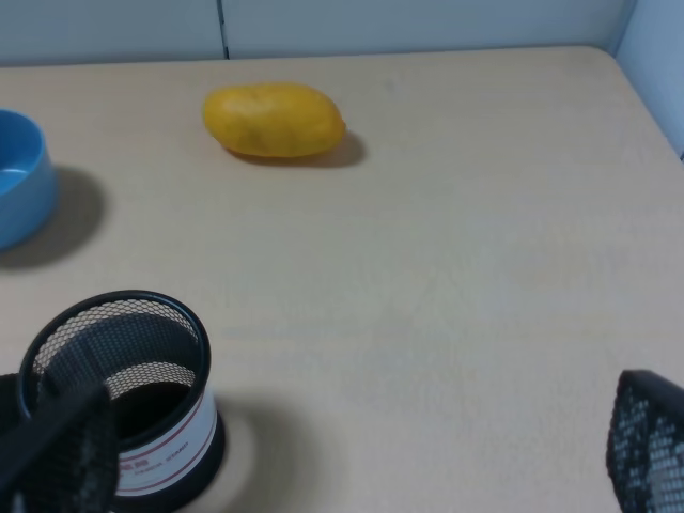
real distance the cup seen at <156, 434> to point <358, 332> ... 180 mm
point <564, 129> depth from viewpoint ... 603 mm
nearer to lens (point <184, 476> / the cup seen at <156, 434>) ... the cup seen at <156, 434>
